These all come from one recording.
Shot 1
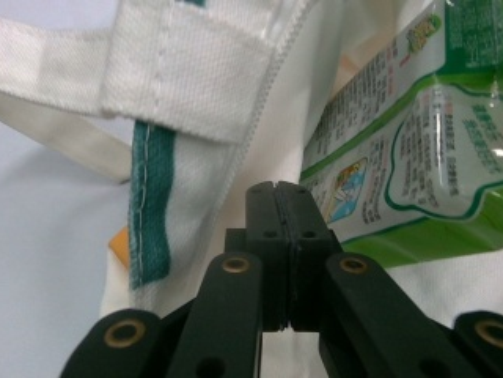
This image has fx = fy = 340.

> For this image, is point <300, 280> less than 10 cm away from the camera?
yep
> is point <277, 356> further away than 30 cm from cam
nope
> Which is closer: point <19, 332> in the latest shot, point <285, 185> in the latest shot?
point <285, 185> in the latest shot
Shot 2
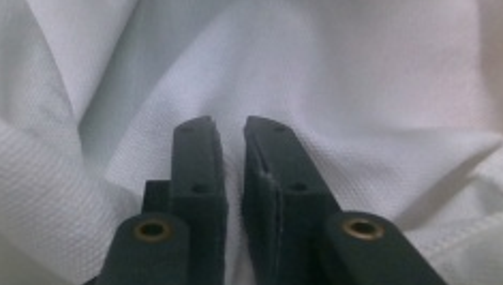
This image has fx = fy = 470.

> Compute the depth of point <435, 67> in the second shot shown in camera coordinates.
13.1 cm
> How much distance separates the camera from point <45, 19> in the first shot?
24.1 cm
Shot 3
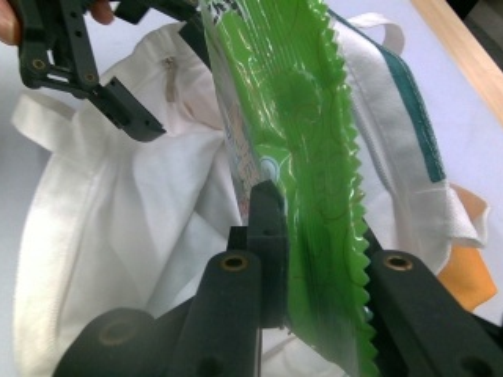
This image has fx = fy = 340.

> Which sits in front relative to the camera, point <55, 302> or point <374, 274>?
point <374, 274>
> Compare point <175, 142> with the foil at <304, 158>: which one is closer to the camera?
the foil at <304, 158>
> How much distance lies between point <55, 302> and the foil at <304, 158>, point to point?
15.7 cm
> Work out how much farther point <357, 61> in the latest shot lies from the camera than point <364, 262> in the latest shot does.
10.8 cm
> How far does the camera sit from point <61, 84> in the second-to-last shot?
10.1 cm
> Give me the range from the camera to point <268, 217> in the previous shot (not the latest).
8.0 cm
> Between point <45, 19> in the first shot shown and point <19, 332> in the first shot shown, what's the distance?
21.1 cm
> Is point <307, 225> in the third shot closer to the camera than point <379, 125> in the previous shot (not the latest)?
yep
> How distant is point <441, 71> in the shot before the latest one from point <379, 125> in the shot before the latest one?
2.9 cm
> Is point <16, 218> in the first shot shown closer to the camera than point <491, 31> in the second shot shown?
nope
